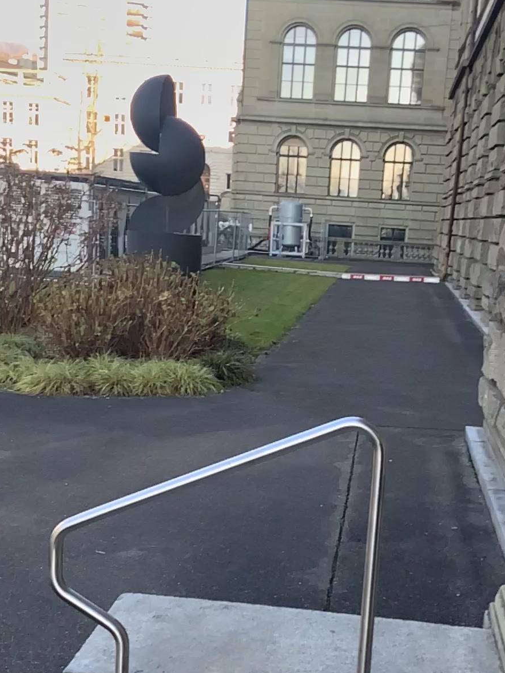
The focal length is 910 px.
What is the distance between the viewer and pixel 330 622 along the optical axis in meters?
3.48

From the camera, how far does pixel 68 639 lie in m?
4.10

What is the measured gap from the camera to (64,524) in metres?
2.69

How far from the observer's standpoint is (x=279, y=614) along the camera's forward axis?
3.52 m
